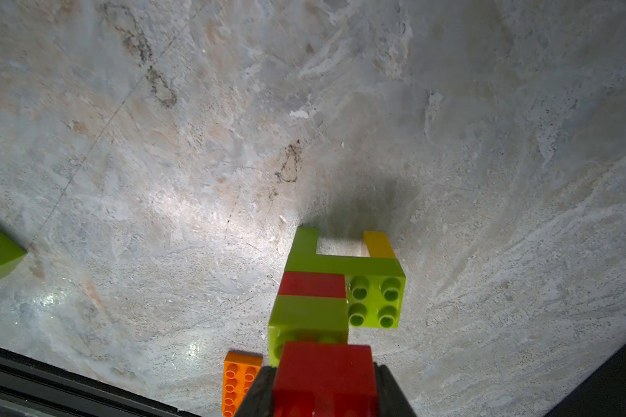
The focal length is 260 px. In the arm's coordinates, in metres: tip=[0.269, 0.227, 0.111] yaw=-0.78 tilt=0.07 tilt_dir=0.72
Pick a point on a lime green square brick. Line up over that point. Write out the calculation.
Lime green square brick: pixel (376, 277)
Where the gripper would land: (321, 380)
Error right in the picture ≈ 0.028 m
Error up in the picture ≈ 0.011 m
Picture right, in the arm's axes = (cos(yaw), sin(yaw)) = (cos(-0.78), sin(-0.78)) = (0.711, -0.703)
Picture up, in the arm's axes = (-sin(yaw), cos(yaw)) = (0.703, 0.711)
Move = error right × picture right + error up × picture up = 0.028 × (0.711, -0.703) + 0.011 × (0.703, 0.711) = (0.028, -0.012) m
New position = tip + move = (0.269, 0.227) + (0.028, -0.012) = (0.297, 0.215) m
Distance to move = √(0.028² + (-0.012)²) = 0.030 m
Lined up before moving (within 0.02 m)? 0.030 ≥ 0.02, so no
